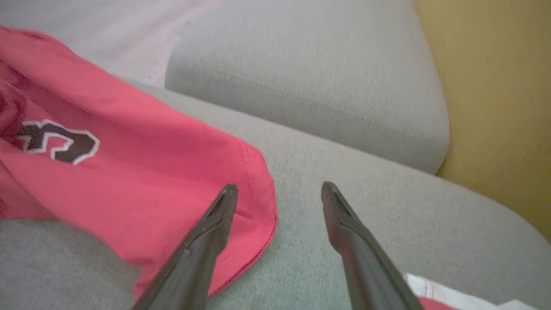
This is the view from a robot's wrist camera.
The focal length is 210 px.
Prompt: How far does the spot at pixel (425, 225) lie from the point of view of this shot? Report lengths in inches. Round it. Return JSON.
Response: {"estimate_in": 9}

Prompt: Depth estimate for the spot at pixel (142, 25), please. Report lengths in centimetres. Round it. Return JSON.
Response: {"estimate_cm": 104}

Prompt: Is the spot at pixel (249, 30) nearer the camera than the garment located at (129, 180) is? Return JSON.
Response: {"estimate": false}

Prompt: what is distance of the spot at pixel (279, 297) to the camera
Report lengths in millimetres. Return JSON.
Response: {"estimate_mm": 156}

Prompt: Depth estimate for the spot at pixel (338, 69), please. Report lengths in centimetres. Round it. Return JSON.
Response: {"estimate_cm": 39}

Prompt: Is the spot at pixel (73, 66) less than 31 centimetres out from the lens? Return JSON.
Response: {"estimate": true}

